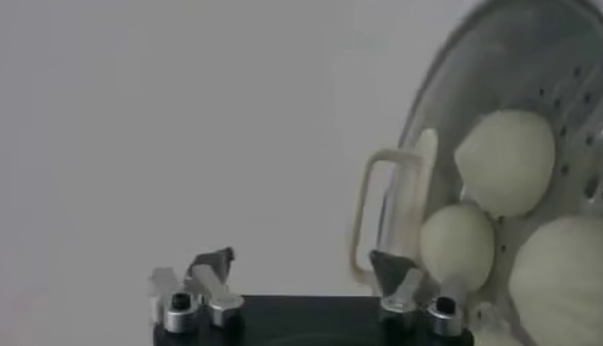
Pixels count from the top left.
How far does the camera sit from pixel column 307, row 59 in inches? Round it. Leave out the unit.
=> 23
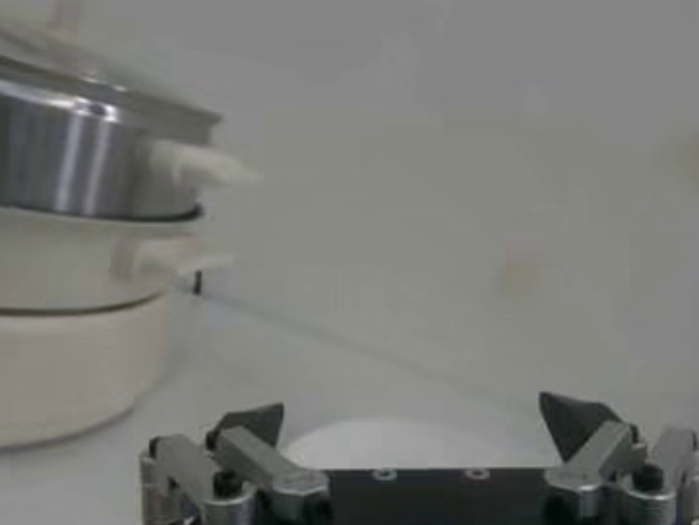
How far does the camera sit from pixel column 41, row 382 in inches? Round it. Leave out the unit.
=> 15
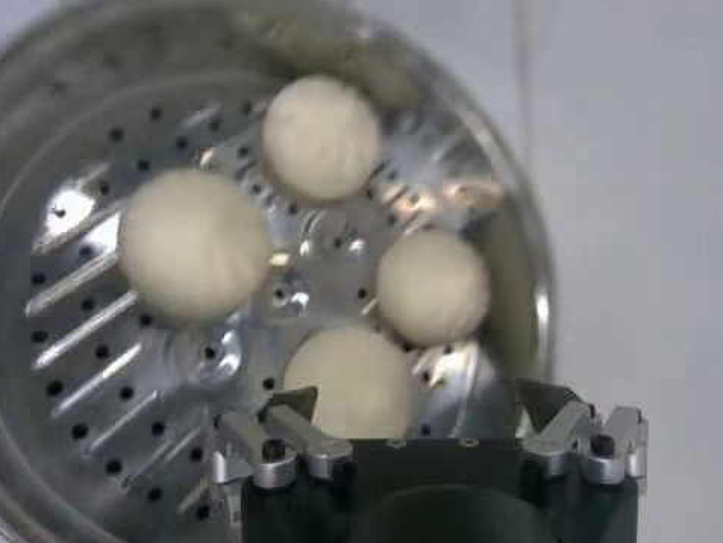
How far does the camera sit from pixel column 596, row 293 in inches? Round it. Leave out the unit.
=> 19
